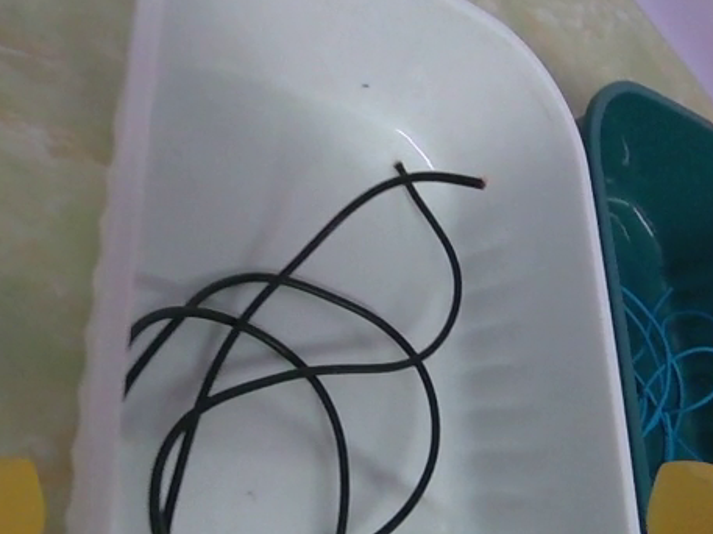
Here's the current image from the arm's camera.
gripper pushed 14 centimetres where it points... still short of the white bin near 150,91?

no

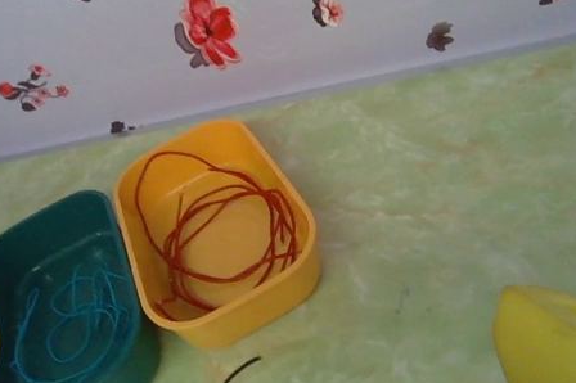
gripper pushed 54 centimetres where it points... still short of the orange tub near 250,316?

no

